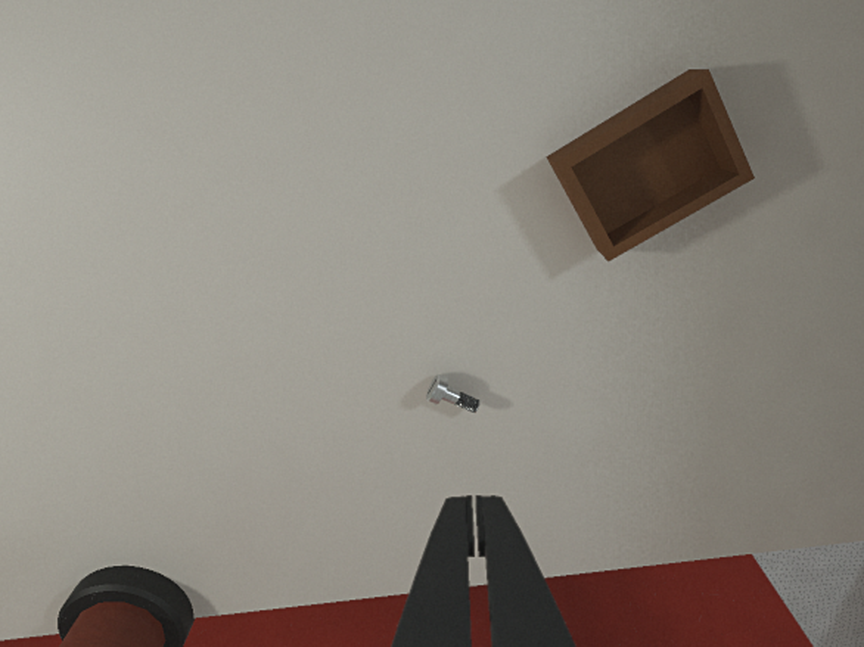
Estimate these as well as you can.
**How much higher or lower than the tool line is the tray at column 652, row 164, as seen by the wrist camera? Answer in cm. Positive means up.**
7

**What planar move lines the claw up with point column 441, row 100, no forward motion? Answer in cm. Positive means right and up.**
[-1, 10]

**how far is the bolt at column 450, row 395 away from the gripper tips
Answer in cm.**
21

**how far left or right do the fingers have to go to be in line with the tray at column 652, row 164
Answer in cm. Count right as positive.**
11

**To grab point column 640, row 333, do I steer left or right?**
right

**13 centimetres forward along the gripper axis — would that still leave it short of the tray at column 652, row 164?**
Yes.

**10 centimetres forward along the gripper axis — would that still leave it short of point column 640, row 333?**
Yes.

